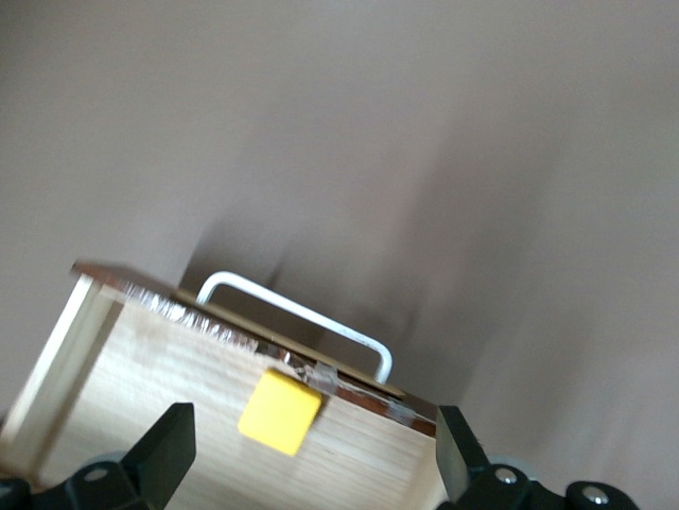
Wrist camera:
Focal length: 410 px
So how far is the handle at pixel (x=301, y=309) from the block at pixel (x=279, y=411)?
8.2 cm
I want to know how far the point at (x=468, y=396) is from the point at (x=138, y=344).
36.9 cm
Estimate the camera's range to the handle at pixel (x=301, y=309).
34.7 cm
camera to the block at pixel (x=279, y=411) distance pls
31.7 cm
